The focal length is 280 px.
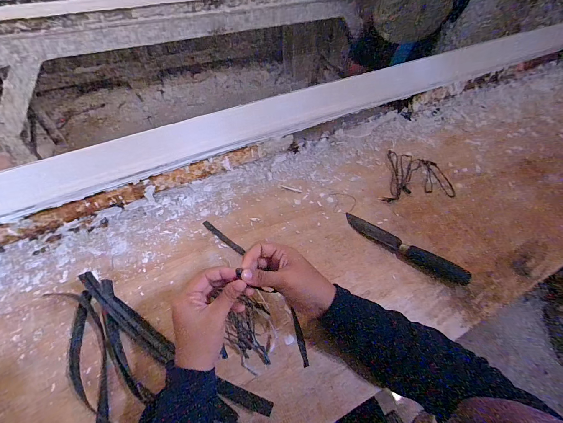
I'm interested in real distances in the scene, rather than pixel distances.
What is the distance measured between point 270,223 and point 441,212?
1.091 feet

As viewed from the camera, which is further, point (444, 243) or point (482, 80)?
point (482, 80)

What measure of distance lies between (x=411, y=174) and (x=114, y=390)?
2.034 ft

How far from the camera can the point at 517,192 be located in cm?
59.1

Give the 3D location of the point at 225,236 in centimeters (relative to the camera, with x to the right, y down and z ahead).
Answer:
(-9.8, 4.3, 49.5)

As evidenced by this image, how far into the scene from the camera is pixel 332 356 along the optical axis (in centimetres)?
38.5

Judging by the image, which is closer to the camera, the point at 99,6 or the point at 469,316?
the point at 469,316

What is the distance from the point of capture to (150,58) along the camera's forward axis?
1998mm

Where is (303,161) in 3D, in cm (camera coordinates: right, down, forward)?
(4.7, -10.9, 61.5)

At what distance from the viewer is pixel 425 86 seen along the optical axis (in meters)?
0.71

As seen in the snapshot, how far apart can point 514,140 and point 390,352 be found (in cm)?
63.4

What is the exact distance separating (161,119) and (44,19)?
1.08 metres

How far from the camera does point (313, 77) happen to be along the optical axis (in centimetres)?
222.6

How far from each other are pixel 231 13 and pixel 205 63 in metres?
1.09

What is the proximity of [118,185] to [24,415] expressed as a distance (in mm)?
324

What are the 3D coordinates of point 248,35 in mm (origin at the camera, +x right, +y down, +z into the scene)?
(-259, -1365, 2202)

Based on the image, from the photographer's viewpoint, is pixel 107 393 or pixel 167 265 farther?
pixel 167 265

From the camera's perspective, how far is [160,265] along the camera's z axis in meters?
0.46

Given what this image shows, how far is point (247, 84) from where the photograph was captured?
7.569 feet

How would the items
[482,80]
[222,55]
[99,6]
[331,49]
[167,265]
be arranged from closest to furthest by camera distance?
[167,265], [482,80], [99,6], [331,49], [222,55]

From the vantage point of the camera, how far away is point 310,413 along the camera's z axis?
1.139 ft

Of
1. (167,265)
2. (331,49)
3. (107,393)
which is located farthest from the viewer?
(331,49)

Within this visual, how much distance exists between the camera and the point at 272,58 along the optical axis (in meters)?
2.31
